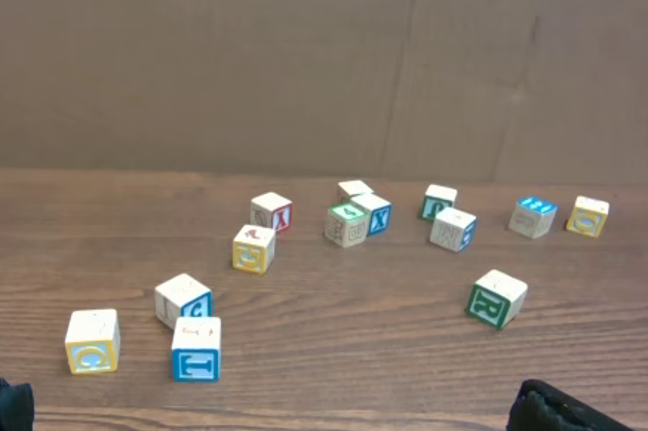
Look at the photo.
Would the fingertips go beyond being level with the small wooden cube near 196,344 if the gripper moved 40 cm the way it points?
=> Yes.
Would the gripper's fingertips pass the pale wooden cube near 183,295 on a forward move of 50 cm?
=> Yes.
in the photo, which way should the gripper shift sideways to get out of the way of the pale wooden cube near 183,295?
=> Right.
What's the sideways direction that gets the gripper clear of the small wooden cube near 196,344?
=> Right.
